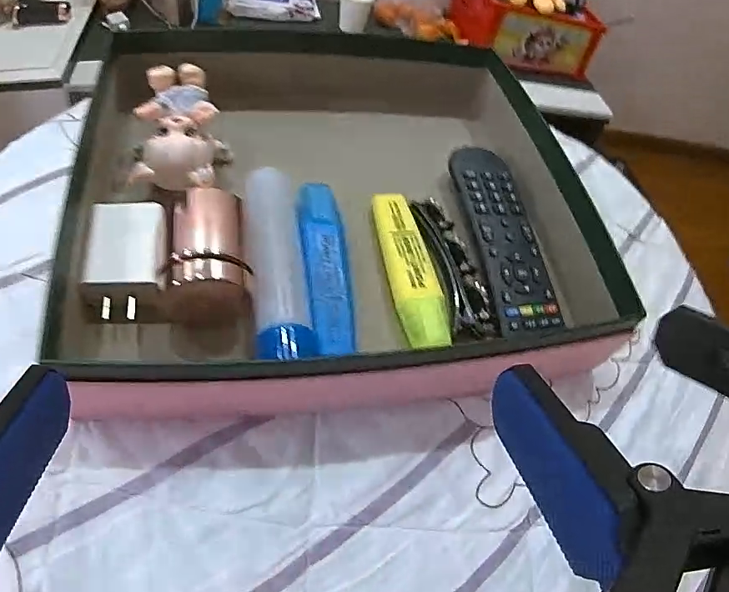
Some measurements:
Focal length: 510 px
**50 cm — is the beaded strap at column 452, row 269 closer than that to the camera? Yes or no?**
Yes.

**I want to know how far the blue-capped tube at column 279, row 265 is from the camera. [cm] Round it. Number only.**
25

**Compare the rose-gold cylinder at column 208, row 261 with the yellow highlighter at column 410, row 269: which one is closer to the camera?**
rose-gold cylinder

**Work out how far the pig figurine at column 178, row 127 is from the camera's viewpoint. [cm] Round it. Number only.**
26

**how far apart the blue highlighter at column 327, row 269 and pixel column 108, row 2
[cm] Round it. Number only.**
97

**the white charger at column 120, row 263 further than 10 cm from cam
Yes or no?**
Yes.

